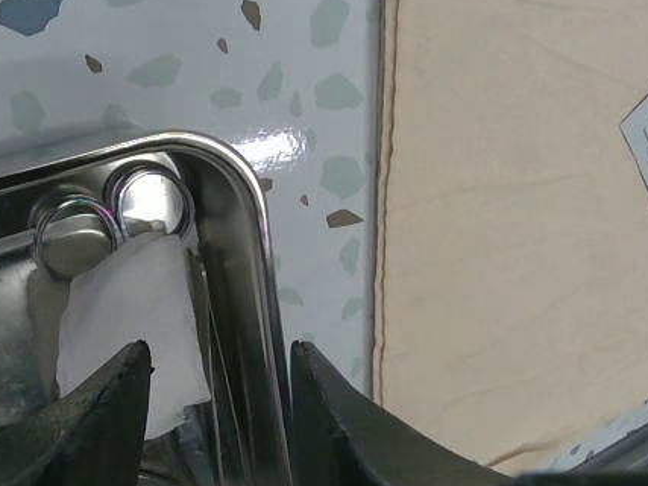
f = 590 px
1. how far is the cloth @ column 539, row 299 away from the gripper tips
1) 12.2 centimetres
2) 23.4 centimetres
2) 23.4 centimetres
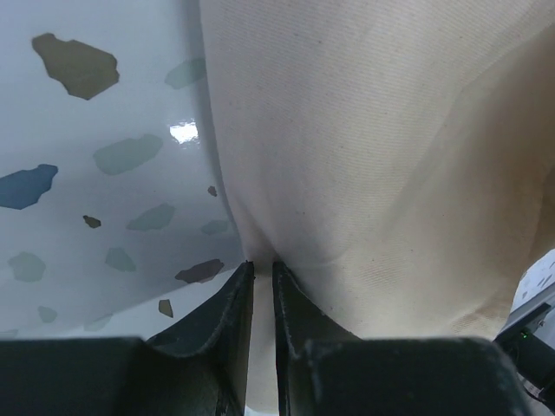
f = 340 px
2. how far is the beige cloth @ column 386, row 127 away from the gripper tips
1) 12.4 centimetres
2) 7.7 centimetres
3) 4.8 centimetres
2) 7.7 centimetres
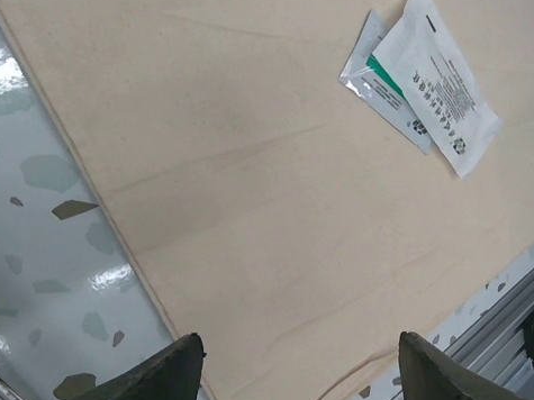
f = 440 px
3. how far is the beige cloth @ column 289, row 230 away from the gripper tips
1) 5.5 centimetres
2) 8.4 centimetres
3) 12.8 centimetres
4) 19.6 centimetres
3) 12.8 centimetres
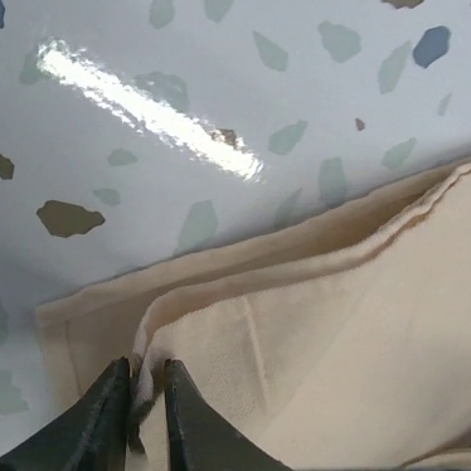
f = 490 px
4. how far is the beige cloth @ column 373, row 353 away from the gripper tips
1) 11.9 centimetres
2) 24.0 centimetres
1) 11.9 centimetres
